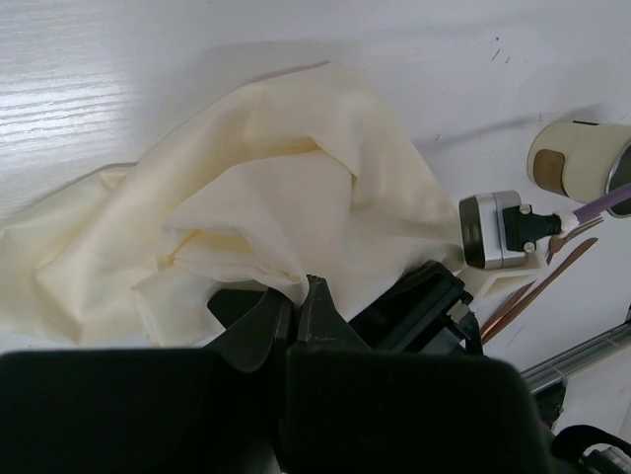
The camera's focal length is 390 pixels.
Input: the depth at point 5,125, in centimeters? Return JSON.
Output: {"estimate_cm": 20.9}
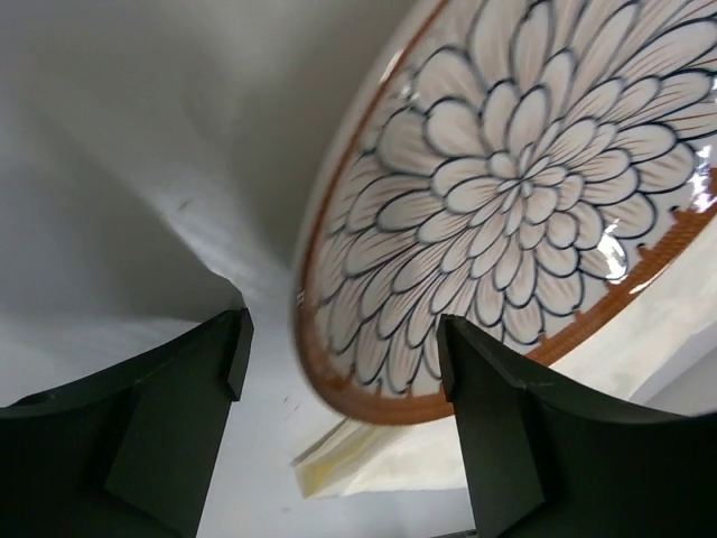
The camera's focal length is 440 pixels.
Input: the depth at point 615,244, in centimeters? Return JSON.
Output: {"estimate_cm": 22.1}
